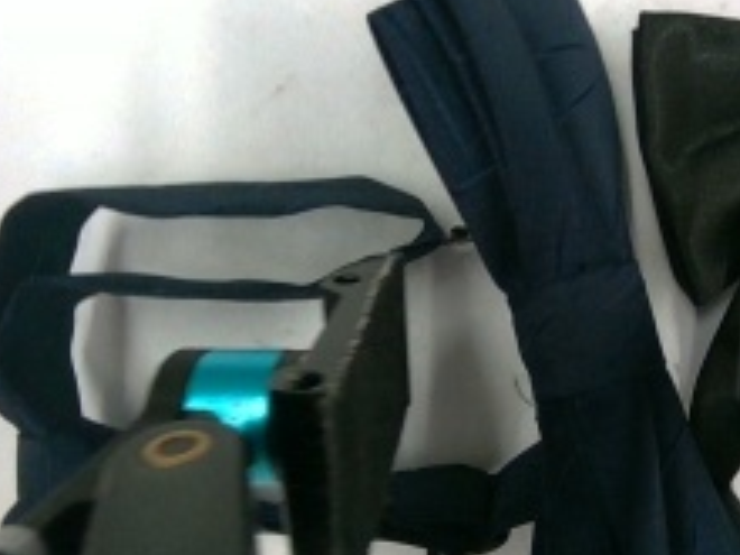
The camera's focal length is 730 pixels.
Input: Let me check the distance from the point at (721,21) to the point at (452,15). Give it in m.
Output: 0.049 m
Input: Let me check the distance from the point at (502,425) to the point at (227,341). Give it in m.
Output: 0.051 m
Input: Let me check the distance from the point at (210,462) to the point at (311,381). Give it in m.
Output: 0.011 m
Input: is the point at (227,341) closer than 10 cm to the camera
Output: nope
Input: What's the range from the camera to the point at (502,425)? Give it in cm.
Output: 12.5 cm
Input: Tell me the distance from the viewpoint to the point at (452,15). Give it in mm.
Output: 89 mm
